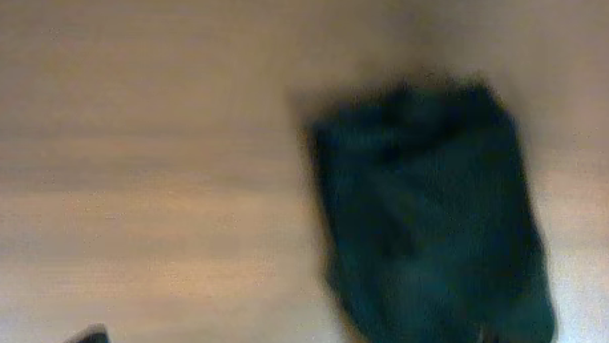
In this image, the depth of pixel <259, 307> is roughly 30.7 cm.
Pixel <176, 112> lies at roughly 29.5 cm from the camera.
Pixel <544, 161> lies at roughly 37.9 cm from the camera.
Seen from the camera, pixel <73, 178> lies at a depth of 27.6 cm.
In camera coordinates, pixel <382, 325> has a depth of 28.3 cm.
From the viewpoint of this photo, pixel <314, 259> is 31.9 cm away.
